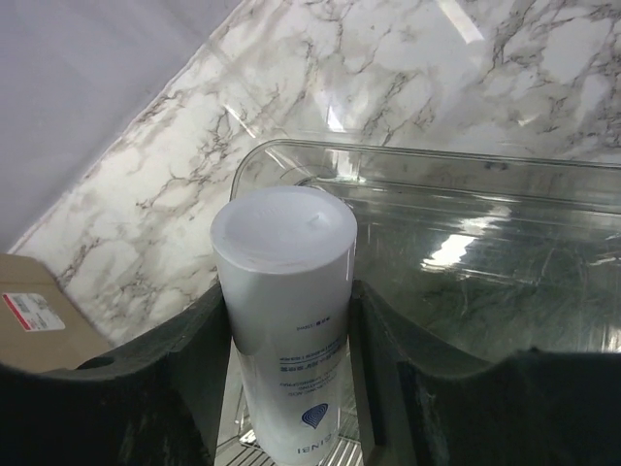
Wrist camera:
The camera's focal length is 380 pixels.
Question: Is it point (x=527, y=16) or point (x=4, y=159) that's farther from the camera?
Answer: point (x=4, y=159)

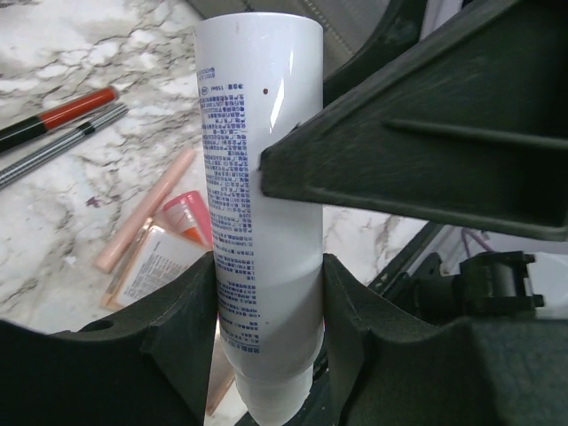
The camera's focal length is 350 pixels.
Question: Is it point (x=481, y=25) or point (x=48, y=143) that's farther from the camera?
Answer: point (x=48, y=143)

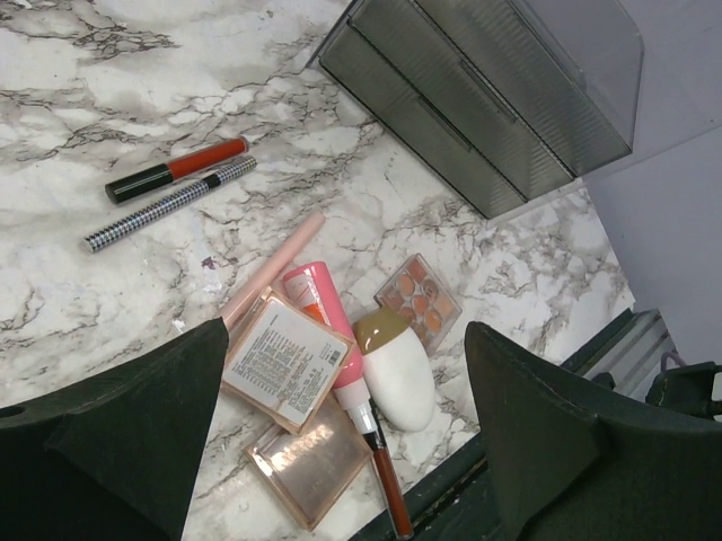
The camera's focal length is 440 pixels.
Question: Is it point (x=266, y=378) or point (x=478, y=411) that's farther from the camera?
Answer: point (x=266, y=378)

